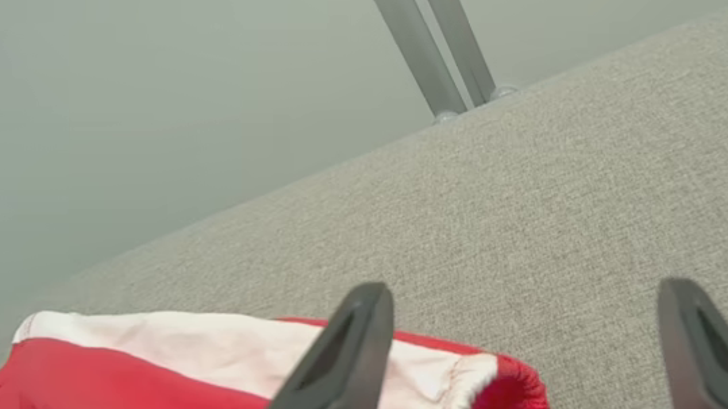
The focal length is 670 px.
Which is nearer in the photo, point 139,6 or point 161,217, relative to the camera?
point 139,6

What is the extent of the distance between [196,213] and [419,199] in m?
0.551

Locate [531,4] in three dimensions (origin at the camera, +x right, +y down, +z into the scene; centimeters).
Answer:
(17.2, -20.6, 67.7)

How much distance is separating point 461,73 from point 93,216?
46.0 centimetres

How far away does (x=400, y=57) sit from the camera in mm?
718

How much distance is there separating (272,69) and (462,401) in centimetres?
61.0

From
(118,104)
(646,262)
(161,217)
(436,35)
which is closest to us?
(646,262)

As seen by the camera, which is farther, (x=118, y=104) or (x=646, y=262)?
(x=118, y=104)

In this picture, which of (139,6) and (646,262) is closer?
(646,262)

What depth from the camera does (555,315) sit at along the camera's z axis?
0.219m

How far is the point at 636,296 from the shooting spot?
0.207 m

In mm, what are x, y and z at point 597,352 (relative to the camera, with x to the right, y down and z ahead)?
(73, 47, 197)

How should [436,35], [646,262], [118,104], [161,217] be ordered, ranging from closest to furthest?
1. [646,262]
2. [436,35]
3. [118,104]
4. [161,217]

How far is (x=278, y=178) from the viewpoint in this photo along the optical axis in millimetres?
805

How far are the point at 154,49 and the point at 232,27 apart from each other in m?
0.084

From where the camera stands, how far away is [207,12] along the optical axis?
28.01 inches

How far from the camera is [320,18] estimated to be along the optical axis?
2.309ft

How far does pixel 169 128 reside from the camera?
0.782 meters

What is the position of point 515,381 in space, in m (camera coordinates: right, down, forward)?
(0.041, 0.048, 0.175)

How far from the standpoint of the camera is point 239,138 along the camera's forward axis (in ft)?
2.562

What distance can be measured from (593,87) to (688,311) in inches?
11.33

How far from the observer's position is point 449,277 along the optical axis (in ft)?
0.870

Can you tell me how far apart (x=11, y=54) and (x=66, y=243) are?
0.231 meters
